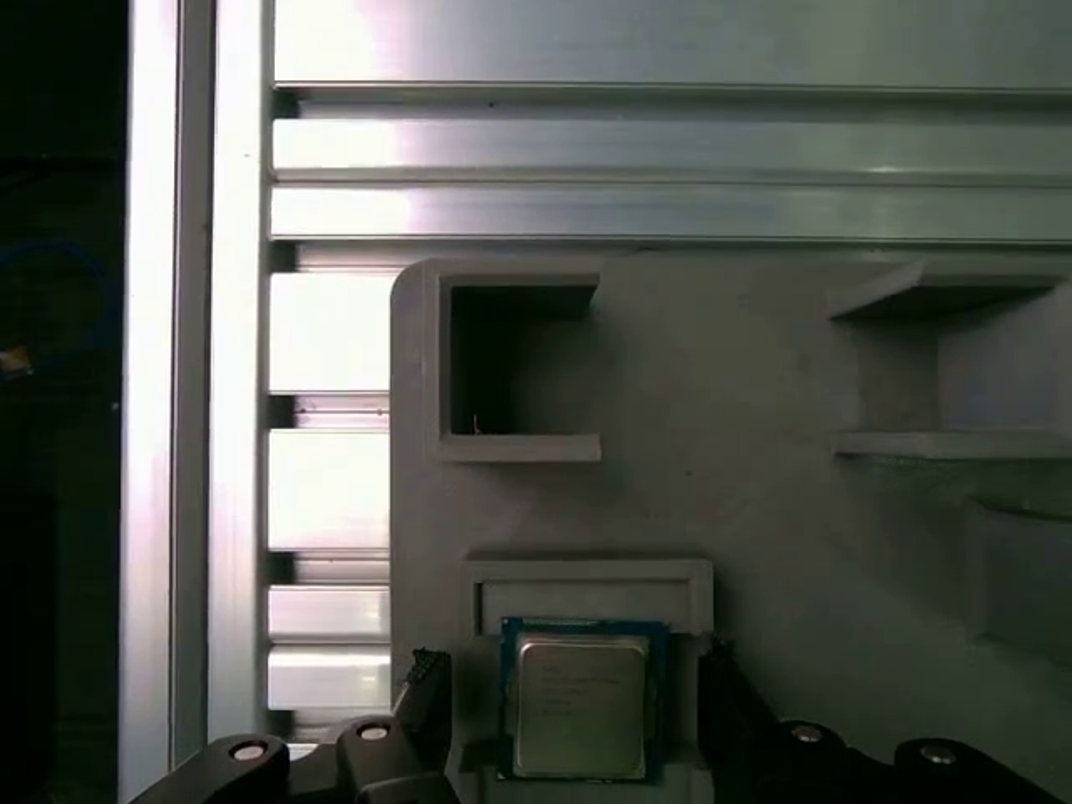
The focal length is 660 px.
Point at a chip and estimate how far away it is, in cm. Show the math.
Pixel: (582, 679)
Edge pixels: (503, 698), (661, 702)
Span in pixels = √((661 − 503)² + (702 − 698)²) = 158 px
Physical span ≈ 3.6 cm
Distance = focal length × physical span ÷ span in pixels = 660 × 3.6 ÷ 158 = 15.0 cm
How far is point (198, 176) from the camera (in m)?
0.172
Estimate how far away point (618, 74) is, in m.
0.171
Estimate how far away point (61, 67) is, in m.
1.016
